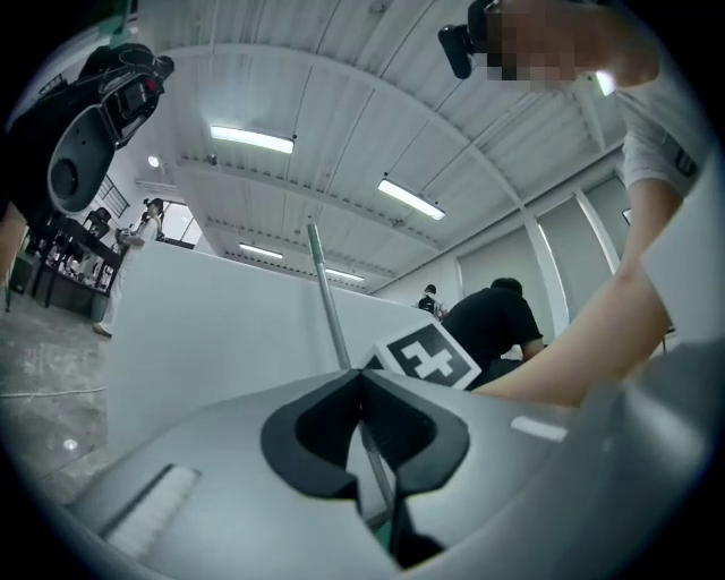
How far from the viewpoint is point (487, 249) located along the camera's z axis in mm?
2745

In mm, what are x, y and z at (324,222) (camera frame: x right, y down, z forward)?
(-691, -1352, 3283)

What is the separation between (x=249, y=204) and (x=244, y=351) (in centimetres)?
370.8

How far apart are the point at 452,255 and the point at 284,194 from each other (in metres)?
3.481

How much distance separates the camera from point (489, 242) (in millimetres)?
2692

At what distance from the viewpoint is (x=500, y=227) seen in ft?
7.920

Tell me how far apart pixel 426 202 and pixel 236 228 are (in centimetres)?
414.7

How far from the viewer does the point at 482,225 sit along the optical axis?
253.6cm

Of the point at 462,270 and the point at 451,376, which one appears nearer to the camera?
the point at 451,376

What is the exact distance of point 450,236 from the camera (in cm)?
319.1

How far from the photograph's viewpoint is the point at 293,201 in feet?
9.106

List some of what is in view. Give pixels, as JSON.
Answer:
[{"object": "pole", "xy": [327, 305]}]

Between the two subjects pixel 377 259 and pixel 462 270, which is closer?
pixel 462 270

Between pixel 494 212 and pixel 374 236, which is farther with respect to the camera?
pixel 374 236

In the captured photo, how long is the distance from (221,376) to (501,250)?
365.7 cm

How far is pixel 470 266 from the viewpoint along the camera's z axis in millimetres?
3040

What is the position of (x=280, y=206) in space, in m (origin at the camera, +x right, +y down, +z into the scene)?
(-1.494, -1.583, 2.915)

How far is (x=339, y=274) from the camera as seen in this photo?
4774 mm
